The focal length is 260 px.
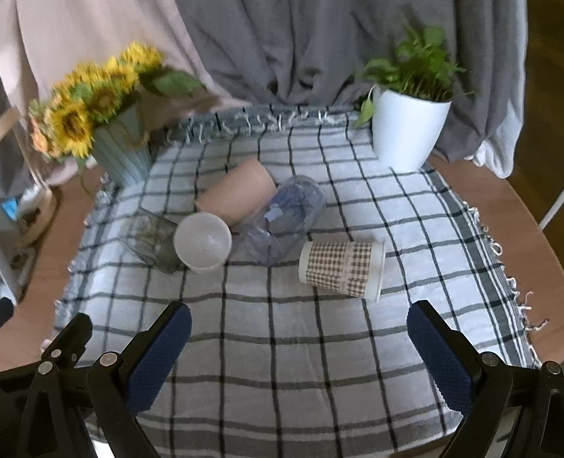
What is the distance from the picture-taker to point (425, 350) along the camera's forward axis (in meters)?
0.083

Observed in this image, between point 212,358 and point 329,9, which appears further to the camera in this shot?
point 329,9

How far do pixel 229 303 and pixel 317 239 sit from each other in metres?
0.146

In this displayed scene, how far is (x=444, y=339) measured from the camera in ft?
0.234

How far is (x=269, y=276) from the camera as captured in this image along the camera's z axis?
33.1 cm

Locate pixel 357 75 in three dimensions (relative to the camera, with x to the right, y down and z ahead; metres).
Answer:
(0.159, -0.335, 0.485)

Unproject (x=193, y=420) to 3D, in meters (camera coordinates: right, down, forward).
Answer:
(-0.100, 0.207, 0.220)

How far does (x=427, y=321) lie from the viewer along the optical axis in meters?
0.084

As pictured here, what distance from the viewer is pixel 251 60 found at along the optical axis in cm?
43.1

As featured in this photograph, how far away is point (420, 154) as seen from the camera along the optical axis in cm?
40.9

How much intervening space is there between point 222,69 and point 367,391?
2.067 ft

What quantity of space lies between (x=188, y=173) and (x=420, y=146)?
43.0cm

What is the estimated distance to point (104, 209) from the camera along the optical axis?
1.452 ft

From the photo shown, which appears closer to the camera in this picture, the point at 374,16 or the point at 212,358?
the point at 212,358

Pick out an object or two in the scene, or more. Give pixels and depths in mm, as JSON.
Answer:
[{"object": "white potted plant", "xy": [411, 126], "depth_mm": 360}, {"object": "checked cloth", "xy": [295, 340], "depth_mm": 276}, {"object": "round wooden tabletop", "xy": [509, 224], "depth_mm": 348}, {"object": "checked paper cup", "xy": [342, 269], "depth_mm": 269}, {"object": "sunflower bouquet", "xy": [94, 113], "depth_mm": 289}]

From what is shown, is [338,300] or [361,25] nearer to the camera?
[338,300]

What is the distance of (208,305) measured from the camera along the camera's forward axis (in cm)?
31.0

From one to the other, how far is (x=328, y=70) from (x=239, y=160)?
0.245 m
